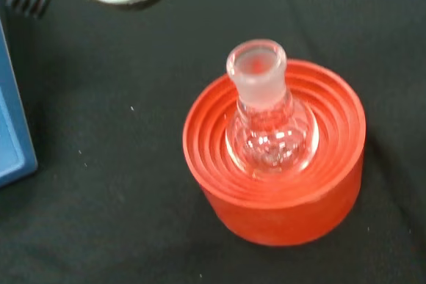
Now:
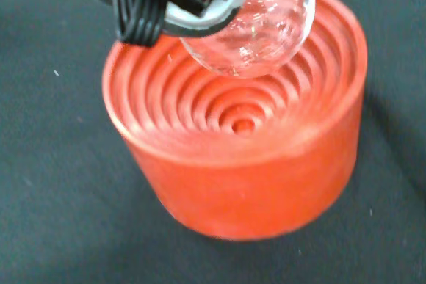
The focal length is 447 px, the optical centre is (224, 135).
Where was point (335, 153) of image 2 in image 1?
[342, 193]
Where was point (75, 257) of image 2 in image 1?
[160, 254]
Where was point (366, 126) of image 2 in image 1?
[368, 161]
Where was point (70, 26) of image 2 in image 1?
[139, 66]
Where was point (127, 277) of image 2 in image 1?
[197, 269]
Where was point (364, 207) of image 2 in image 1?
[364, 224]
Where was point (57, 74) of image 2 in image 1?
[133, 109]
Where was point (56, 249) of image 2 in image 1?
[146, 247]
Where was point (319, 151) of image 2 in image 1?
[330, 194]
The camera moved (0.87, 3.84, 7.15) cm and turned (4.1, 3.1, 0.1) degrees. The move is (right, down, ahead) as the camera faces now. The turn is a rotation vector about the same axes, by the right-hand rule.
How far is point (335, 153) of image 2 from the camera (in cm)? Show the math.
In image 1: (342, 193)
Lens distortion: small
Without the rotation = (342, 193) rotated by (-4.1, -3.1, -0.1) degrees = (318, 225)
Parallax in y = 225 − 153 = 72 px
Pixels from centre = 225 − 135 = 90 px
Depth = (focal length × move down − pixels from centre × move ahead) / parallax = (447 × 3.84 − 90 × 7.15) / 72 = (1716.48 − 643.5) / 72 = 1072.98 / 72 = 14.9 cm
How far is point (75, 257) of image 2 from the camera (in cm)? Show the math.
In image 1: (160, 254)
Lens distortion: small
Without the rotation = (160, 254) rotated by (-4.1, -3.1, -0.1) degrees = (134, 290)
Parallax in x = 134 − 75 = 59 px
Pixels from centre = 134 − 224 = -90 px
Depth = (focal length × move right − pixels from centre × move ahead) / parallax = (447 × 0.87 − (-90) × 7.15) / 59 = (388.89 − (-643.5)) / 59 = 1032.39 / 59 = 17.5 cm
